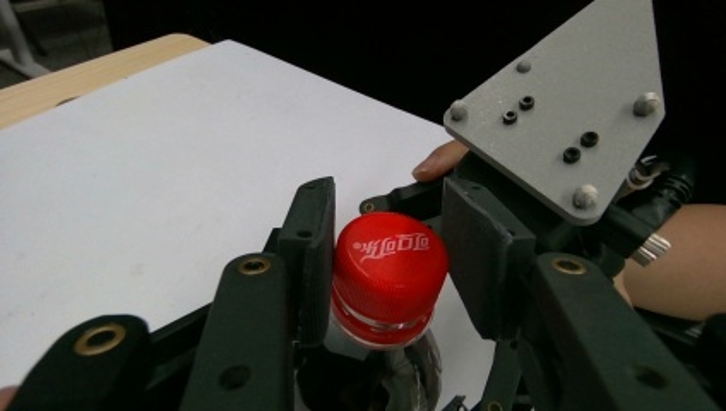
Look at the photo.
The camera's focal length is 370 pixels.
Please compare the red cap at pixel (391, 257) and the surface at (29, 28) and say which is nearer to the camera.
I'd say the red cap at pixel (391, 257).
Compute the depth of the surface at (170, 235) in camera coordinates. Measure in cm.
That's 31.4 cm.
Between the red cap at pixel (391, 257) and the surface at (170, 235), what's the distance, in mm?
278 mm or so.
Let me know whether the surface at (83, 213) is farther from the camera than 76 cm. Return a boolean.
False
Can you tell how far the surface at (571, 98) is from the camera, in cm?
About 11.8 cm.
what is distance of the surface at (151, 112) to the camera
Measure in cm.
About 42.0 cm from the camera.
